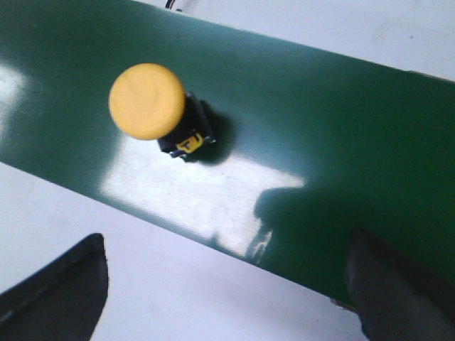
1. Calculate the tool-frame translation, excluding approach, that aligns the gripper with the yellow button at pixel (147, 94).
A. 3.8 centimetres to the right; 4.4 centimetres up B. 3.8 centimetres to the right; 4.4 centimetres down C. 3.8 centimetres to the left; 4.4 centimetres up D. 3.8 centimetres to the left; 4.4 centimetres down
C.
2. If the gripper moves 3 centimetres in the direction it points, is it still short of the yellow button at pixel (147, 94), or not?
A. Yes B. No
A.
